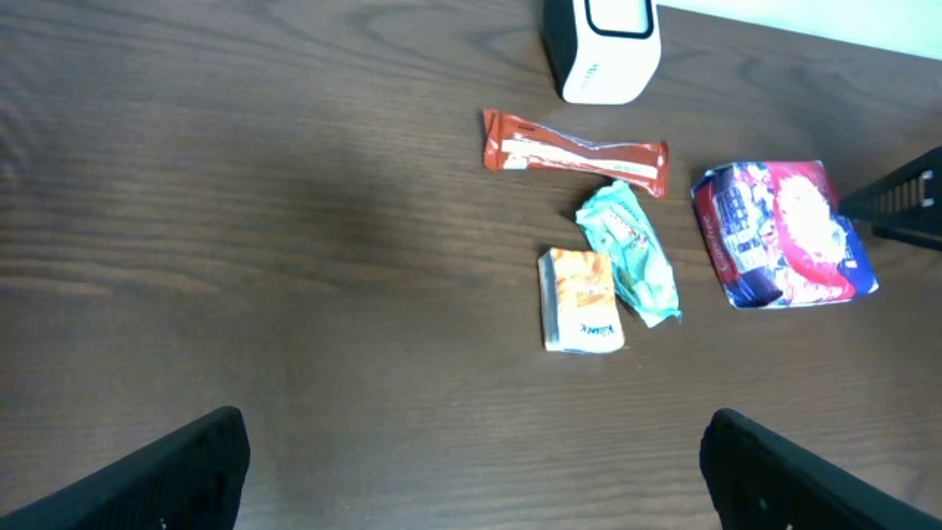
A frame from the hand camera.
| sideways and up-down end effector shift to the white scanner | right: 105 millimetres / up: 73 millimetres |
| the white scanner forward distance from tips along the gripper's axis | 380 millimetres |
